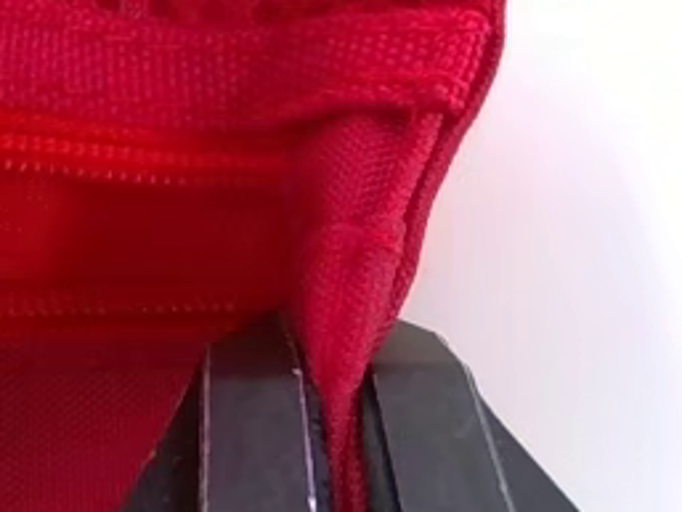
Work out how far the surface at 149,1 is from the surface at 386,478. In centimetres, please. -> The actual distance between the surface at 149,1 and the surface at 386,478 is close to 5.8 centimetres.
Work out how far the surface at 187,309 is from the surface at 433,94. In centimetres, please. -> The actual distance between the surface at 187,309 and the surface at 433,94 is close to 3.2 centimetres.
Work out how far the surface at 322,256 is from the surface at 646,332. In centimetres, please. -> The actual distance between the surface at 322,256 and the surface at 646,332 is close to 6.3 centimetres.
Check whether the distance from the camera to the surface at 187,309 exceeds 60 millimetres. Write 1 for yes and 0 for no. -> 1
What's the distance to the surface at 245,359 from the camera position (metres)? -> The camera sees the surface at 245,359 at a depth of 0.078 metres.
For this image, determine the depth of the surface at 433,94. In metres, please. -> From the lens, the surface at 433,94 is about 0.089 metres away.
